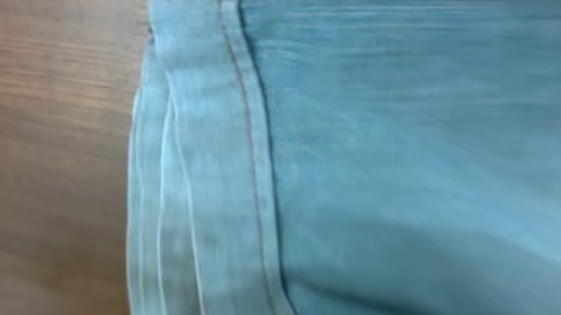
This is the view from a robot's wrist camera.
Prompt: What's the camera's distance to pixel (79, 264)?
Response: 11in

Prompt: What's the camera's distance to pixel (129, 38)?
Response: 10in

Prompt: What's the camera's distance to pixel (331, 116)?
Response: 9in

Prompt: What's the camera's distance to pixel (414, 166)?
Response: 9in

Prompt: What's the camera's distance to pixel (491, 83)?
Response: 8in

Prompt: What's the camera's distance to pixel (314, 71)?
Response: 9in

